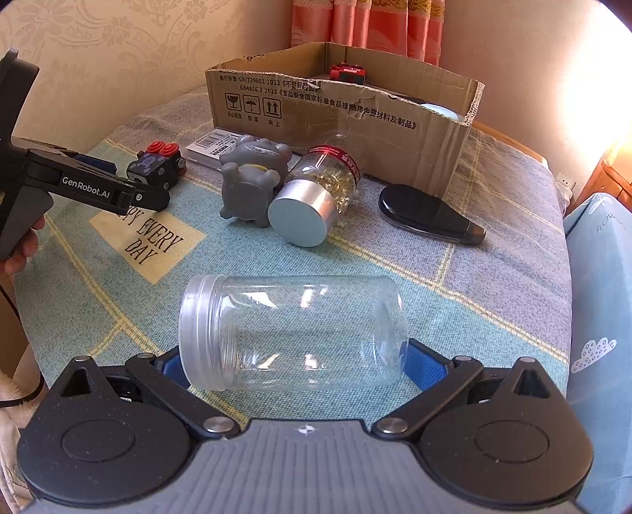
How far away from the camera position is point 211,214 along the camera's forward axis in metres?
0.21

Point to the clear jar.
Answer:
(292, 332)

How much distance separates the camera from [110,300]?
16.4 centimetres

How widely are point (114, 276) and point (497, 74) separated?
1.14 meters

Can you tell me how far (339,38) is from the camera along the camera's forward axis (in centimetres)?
44.7

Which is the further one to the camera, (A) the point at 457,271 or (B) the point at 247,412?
(A) the point at 457,271

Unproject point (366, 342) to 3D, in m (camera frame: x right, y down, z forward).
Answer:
(0.024, 0.028, 0.112)

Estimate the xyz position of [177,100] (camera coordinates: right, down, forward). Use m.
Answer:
(-0.184, -0.244, 0.340)

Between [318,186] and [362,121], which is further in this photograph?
[362,121]

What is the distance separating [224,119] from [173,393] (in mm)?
285

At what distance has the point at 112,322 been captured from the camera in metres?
0.15

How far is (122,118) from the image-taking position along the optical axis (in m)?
0.33

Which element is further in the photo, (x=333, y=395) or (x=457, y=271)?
(x=457, y=271)

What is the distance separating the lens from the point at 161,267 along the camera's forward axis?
0.598ft

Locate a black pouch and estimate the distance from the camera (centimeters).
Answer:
[429, 214], 20.1 centimeters

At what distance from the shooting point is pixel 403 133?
0.623ft

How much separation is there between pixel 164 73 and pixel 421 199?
1.409ft

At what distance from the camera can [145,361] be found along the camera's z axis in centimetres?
8.1

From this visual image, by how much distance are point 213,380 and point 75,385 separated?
50 mm

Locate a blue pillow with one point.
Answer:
[600,316]
